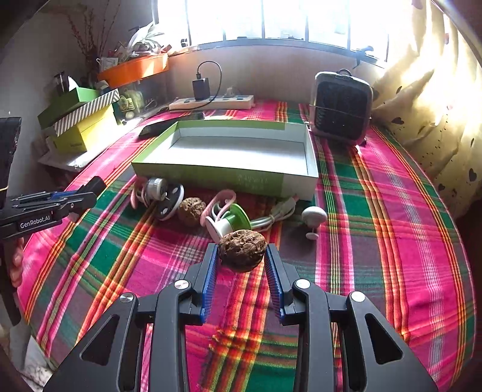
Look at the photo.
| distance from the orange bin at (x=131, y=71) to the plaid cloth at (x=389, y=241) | 0.740 metres |
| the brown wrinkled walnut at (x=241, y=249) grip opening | 0.027 metres |
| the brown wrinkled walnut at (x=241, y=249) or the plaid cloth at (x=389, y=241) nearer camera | the brown wrinkled walnut |
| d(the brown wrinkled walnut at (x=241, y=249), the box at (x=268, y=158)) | 0.191 metres |
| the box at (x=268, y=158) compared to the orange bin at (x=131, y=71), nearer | the box |
